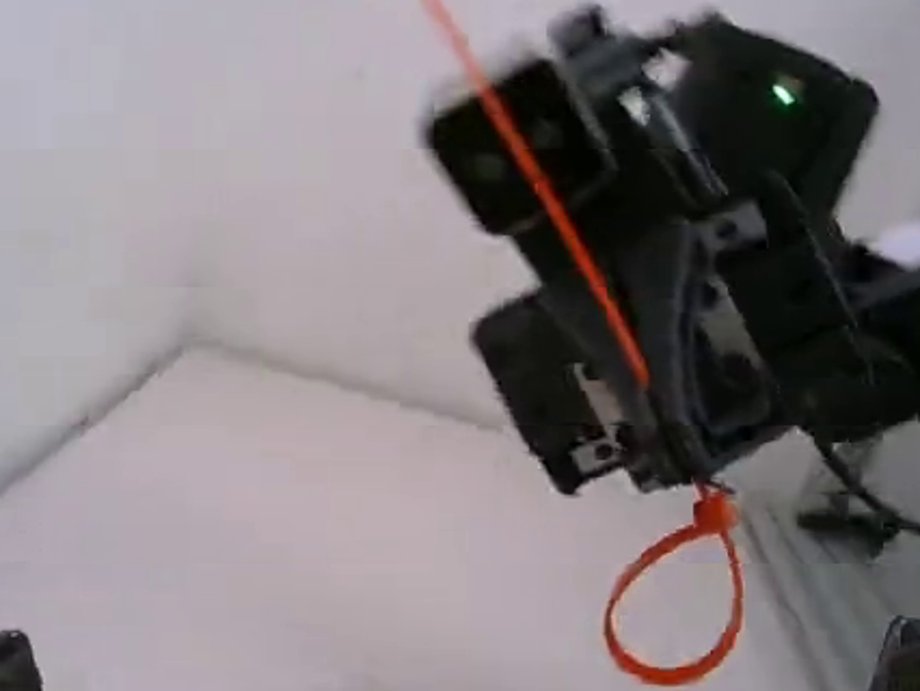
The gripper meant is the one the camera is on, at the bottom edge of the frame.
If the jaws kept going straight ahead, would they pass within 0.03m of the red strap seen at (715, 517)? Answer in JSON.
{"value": false}

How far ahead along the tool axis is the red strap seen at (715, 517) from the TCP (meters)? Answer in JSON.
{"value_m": 0.086}

